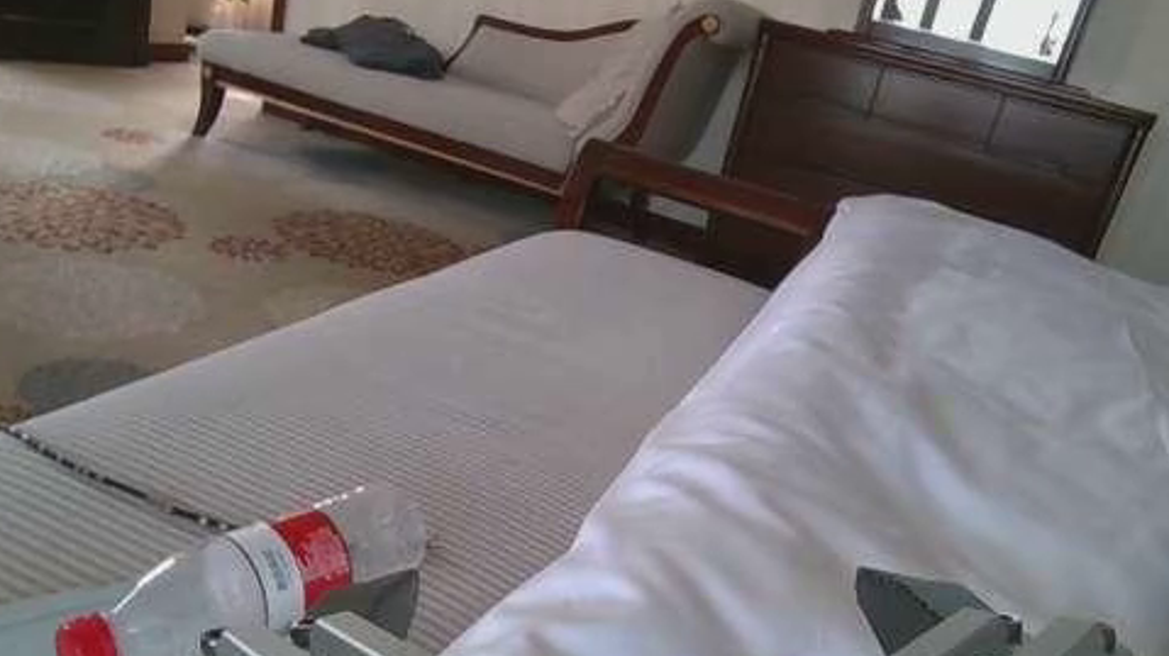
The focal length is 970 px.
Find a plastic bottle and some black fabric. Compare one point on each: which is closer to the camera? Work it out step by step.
Plastic bottle: pixel (267, 574), depth ~ 50.8 cm
Black fabric: pixel (379, 45), depth ~ 339.9 cm
Compare the depths: 50.8 < 339.9
Closer: plastic bottle
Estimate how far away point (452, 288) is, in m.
1.21
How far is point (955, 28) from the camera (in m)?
3.18
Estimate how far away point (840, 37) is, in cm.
298.3
